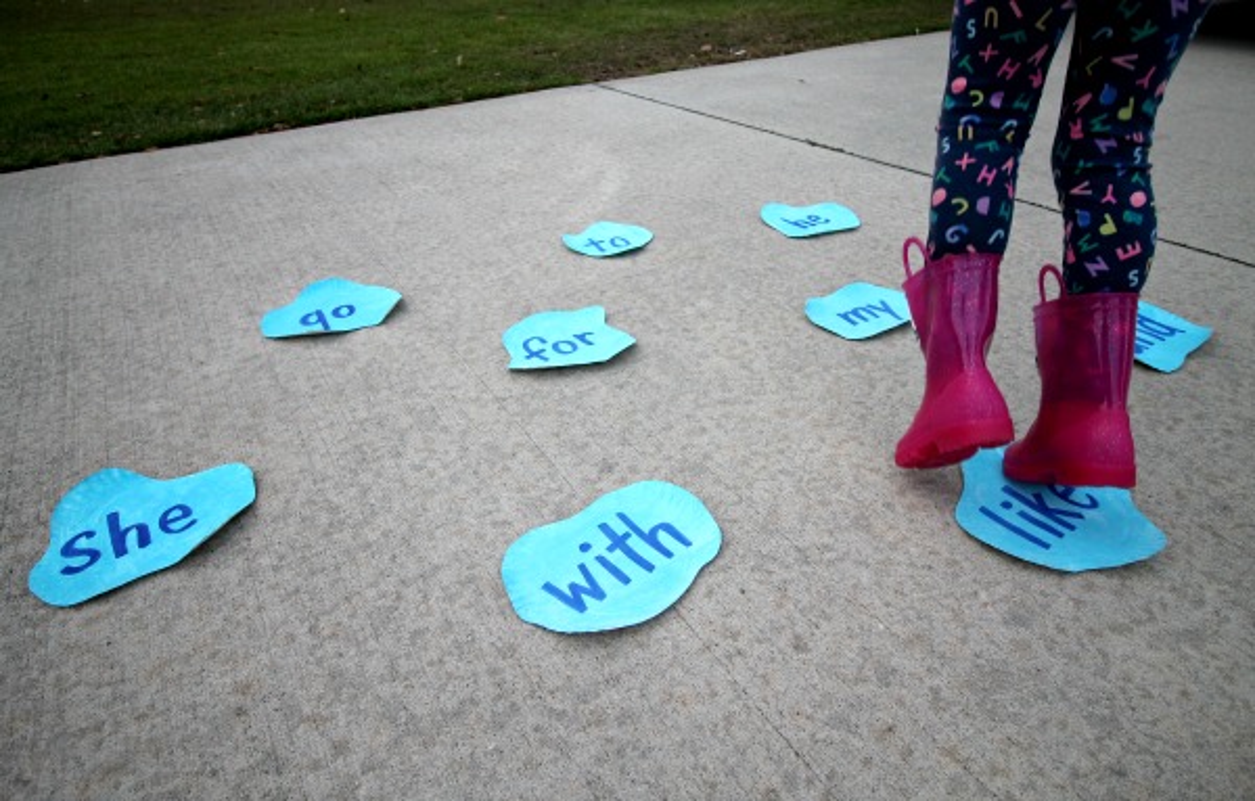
The pink rain boot at 954,358 is how far from the boot shaft at 954,308? A rough figure will do.
5 cm
How far apart, point to point, are pixel 1032,655 and pixel 595,496? A rough figure will do.
40 cm
Range to the boot shaft at 954,308? A rough figure will do.
81 cm
is pixel 1032,655 nearer to camera compared to pixel 595,496
yes
So is the pink rain boot at 954,358 further from the camera than 200 cm, would you say?
no
